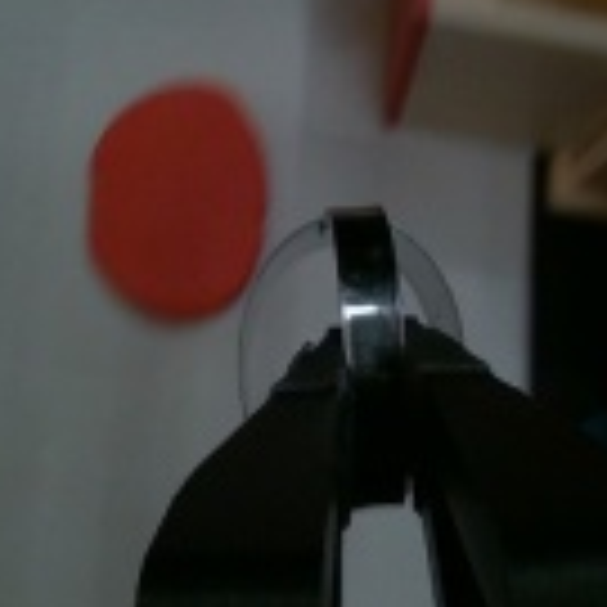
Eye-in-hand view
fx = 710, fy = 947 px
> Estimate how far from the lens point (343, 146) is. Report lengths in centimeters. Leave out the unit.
30.0
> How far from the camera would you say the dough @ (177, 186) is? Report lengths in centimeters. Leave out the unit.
28.9
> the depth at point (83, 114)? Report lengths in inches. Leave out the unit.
11.6
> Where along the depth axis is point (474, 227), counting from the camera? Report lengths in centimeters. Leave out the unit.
30.1
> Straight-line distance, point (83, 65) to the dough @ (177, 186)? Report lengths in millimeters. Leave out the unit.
58
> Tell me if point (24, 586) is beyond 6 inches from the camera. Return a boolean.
true
